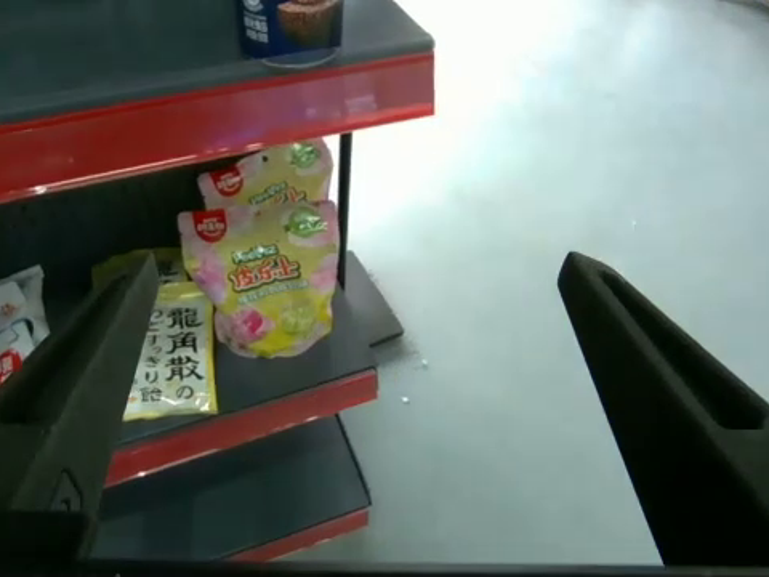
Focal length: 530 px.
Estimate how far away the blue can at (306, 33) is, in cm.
31.5
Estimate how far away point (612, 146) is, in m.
1.758
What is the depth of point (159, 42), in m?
0.333
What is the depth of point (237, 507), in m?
0.870
